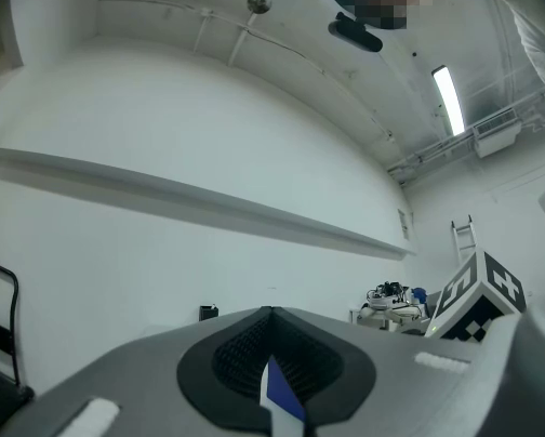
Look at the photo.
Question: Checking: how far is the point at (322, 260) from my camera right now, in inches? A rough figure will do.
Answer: 103 in

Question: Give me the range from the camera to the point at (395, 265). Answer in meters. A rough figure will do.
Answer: 4.20 m

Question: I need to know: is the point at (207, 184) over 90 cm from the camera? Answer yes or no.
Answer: yes

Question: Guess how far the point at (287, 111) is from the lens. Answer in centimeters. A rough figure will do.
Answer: 340 cm

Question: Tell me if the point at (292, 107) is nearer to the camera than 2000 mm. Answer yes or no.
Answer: no

